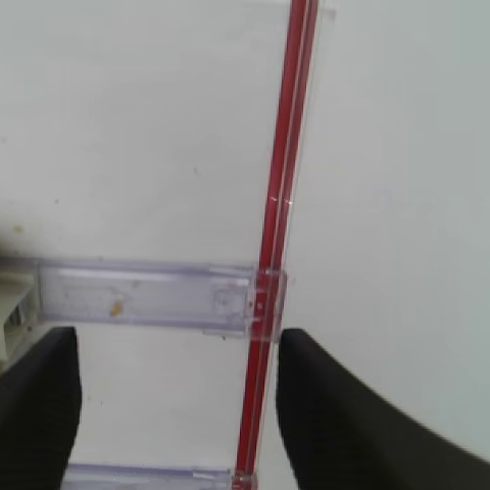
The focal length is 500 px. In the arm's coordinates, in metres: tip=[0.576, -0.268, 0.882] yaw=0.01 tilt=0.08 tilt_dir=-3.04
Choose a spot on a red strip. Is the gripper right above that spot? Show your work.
Red strip: pixel (279, 226)
Going straight down, the gripper lands at: (198, 208)
Gap right in the picture ≈ 0.037 m
Gap up in the picture ≈ -0.007 m
Picture right, in the arm's axes = (cos(yaw), sin(yaw)) = (cos(0.01), sin(0.01)) = (1.000, 0.010)
Picture up, in the arm's axes = (-sin(yaw), cos(yaw)) = (-0.010, 1.000)
Move = gap right × picture right + gap up × picture up = 0.037 × (1.000, 0.010) + (-0.007) × (-0.010, 1.000) = (0.037, -0.007) m
Target = tip + move = (0.576, -0.268) + (0.037, -0.007) = (0.613, -0.275) m
Distance to move = √(0.037² + (-0.007)²) = 0.038 m
Lined up (within 0.02 m)? 0.038 ≥ 0.02, so no
